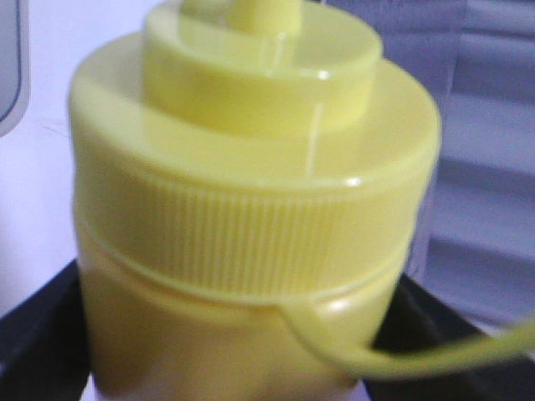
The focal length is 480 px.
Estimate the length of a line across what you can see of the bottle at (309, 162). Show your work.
Physical span ≈ 5.9 cm
Opposite edges: (76, 223), (439, 129)
Span in the image = √((439 − 76)² + (223 − 129)²) = 375 px
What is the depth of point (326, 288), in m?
0.068
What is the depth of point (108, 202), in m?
0.068
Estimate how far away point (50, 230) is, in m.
0.265
